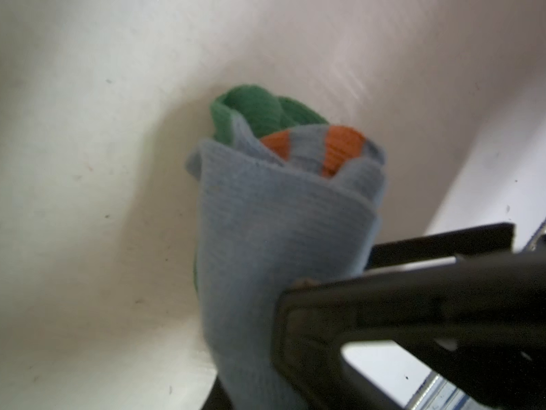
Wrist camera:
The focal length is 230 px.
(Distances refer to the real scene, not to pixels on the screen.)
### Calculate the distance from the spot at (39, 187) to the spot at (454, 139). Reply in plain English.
Going straight from the spot at (39, 187) to the spot at (454, 139) covers 172 millimeters.

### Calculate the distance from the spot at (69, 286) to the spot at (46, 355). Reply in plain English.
Going straight from the spot at (69, 286) to the spot at (46, 355) covers 29 millimeters.

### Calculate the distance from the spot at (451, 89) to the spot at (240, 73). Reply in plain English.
Going straight from the spot at (451, 89) to the spot at (240, 73) covers 100 millimeters.

